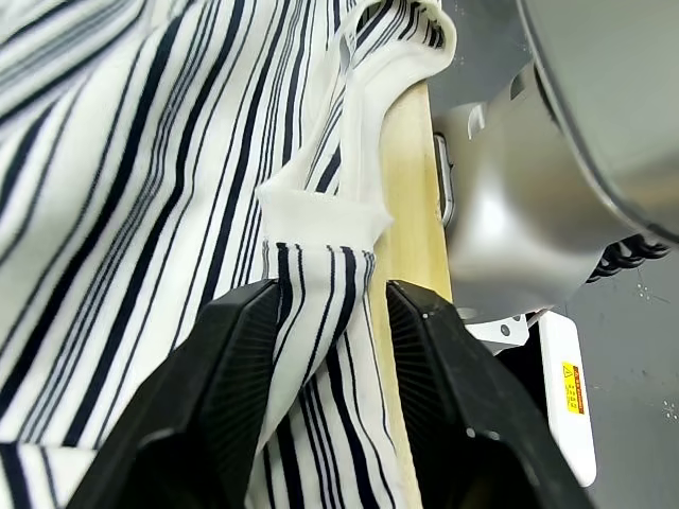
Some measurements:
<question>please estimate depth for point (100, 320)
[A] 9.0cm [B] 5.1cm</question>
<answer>A</answer>
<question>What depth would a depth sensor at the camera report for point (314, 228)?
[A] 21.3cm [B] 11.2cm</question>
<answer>B</answer>
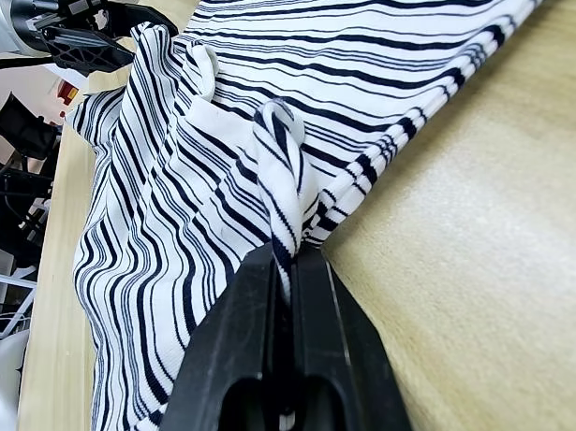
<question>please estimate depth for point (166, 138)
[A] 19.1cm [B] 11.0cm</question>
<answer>A</answer>
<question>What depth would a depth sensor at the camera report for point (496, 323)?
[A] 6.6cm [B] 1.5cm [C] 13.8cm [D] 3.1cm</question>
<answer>A</answer>
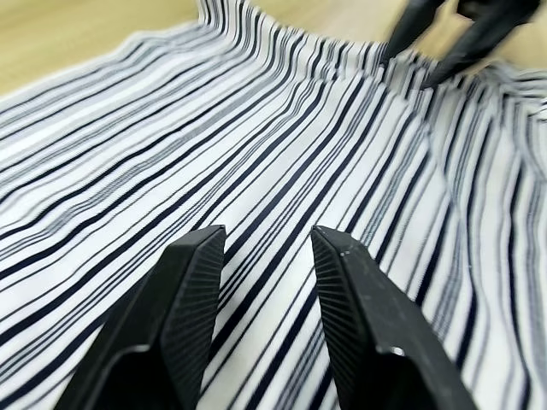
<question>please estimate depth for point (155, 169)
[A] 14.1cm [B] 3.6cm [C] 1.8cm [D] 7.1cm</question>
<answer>A</answer>
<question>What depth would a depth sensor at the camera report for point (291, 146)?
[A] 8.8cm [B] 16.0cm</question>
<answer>B</answer>
